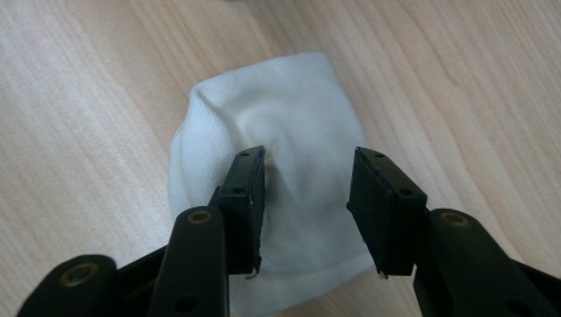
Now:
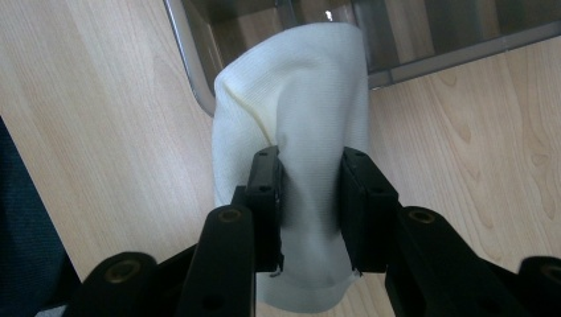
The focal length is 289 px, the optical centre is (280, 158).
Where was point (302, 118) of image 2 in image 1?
moved
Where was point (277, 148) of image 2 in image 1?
moved
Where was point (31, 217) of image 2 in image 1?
out of view
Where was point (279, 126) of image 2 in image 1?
moved
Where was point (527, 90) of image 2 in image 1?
out of view
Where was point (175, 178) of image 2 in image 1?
[132, 151]
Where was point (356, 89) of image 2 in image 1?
moved
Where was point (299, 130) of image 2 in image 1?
moved
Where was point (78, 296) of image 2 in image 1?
on the gripper
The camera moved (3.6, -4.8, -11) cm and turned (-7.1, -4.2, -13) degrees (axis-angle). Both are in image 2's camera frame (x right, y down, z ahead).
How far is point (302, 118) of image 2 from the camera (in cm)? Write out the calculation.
Same point in image 1: it moved, so can't triangulate
Depth by eye: about 9.5 cm
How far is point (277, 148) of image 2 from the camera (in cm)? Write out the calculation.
Same point in image 1: it moved, so can't triangulate
Depth by eye: about 10.7 cm
